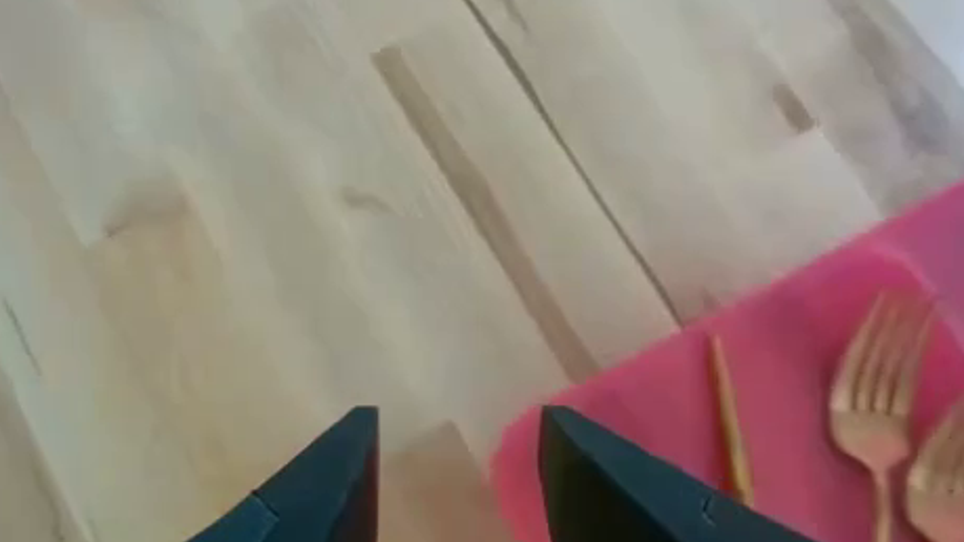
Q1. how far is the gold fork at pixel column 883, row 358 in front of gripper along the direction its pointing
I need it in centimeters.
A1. 12.5cm along the approach axis.

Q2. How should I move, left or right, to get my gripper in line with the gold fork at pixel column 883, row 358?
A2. From what I can see, right.

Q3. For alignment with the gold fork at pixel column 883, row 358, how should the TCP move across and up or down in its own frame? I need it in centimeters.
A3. Move the gripper 15.6cm right and 3.8cm down.

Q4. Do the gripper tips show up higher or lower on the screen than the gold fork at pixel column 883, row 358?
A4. In the image, the gripper tips appear lower than the gold fork at pixel column 883, row 358.

